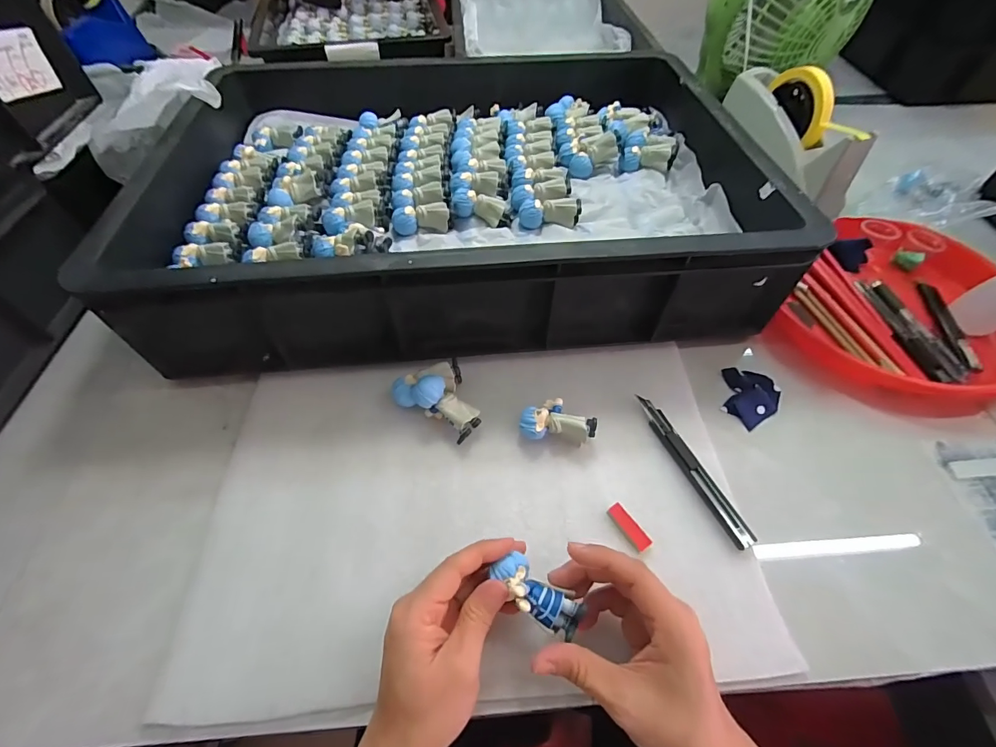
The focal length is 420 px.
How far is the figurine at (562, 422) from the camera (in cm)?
36.1
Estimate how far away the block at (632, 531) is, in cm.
32.2
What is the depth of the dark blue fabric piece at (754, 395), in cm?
39.5
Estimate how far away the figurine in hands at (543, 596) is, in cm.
26.1
